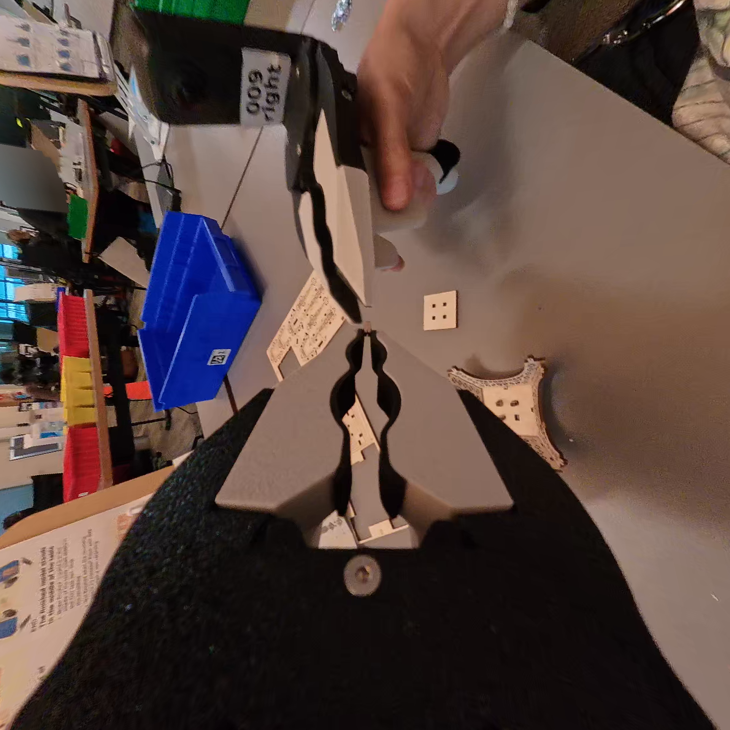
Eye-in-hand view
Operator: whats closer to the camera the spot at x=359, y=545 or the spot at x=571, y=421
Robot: The spot at x=571, y=421.
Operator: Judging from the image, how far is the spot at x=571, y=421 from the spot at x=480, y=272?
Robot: 0.132 m.
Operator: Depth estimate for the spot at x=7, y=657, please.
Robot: 0.301 m.
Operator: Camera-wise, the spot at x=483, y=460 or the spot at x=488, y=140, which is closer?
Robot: The spot at x=483, y=460.
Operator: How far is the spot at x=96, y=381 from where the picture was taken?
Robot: 1.576 m.
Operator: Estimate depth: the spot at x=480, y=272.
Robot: 0.252 m.
